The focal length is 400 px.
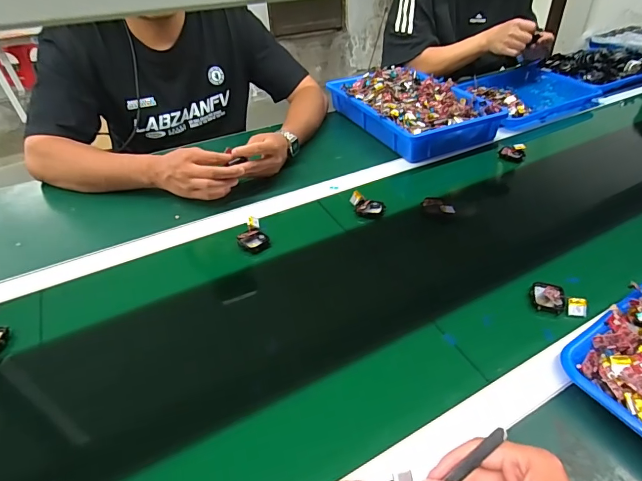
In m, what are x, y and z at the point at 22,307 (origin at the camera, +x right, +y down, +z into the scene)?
(-0.379, 0.086, 0.536)

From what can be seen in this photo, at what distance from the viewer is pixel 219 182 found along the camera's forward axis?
2.088 feet

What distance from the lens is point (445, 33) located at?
1.086 m

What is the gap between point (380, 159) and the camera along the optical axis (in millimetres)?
772

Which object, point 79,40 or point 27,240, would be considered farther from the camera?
point 79,40

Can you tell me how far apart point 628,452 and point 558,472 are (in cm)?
12.5

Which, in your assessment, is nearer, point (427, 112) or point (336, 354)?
point (336, 354)

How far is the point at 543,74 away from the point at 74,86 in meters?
1.122

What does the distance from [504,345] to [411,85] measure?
2.292ft

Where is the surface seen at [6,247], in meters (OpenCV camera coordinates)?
(-0.478, 0.010, 0.641)

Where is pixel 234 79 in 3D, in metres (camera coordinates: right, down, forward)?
(-0.193, -0.362, 0.909)

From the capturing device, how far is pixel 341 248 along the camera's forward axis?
65.0 cm

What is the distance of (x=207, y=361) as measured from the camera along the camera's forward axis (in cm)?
86.5

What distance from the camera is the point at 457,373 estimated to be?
411 mm

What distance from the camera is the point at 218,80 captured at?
35.15 inches

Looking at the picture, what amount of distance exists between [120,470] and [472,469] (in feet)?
2.214

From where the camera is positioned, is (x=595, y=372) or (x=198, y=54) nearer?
(x=595, y=372)

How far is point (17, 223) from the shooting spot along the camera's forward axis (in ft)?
2.235

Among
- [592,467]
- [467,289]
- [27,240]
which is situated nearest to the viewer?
[592,467]

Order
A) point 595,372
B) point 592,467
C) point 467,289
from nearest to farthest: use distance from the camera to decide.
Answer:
point 592,467 → point 595,372 → point 467,289

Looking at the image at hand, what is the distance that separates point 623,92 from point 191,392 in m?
1.254

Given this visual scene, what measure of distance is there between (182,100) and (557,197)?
178.5cm

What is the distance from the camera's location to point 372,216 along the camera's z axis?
63.5 cm
